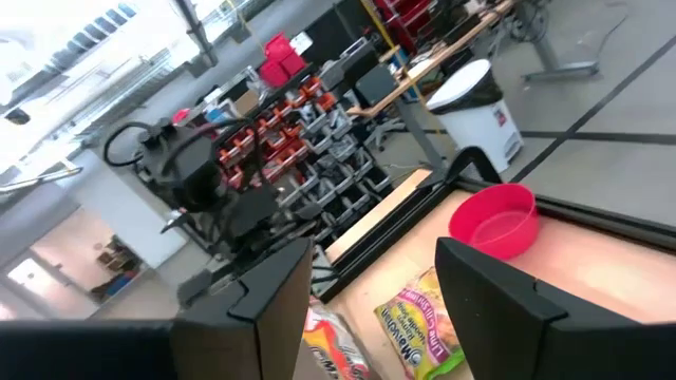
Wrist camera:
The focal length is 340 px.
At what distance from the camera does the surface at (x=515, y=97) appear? Depth: 286.6 centimetres.
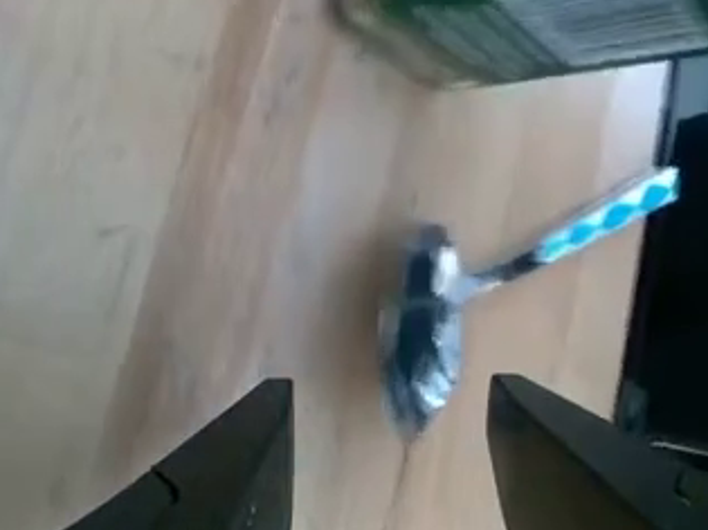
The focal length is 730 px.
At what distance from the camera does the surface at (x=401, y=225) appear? Depth: 14.6 centimetres.
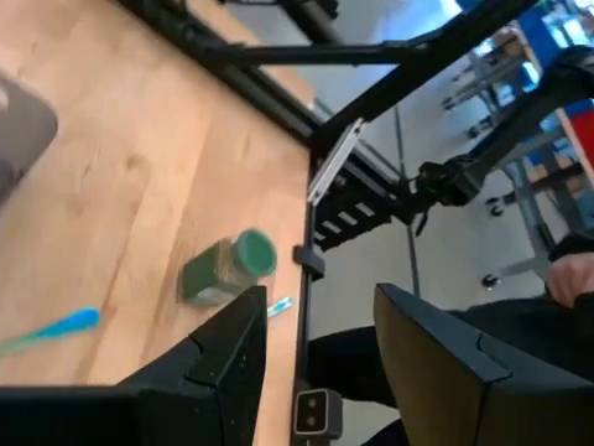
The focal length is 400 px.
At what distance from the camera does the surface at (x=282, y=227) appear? Depth: 55.7 centimetres.
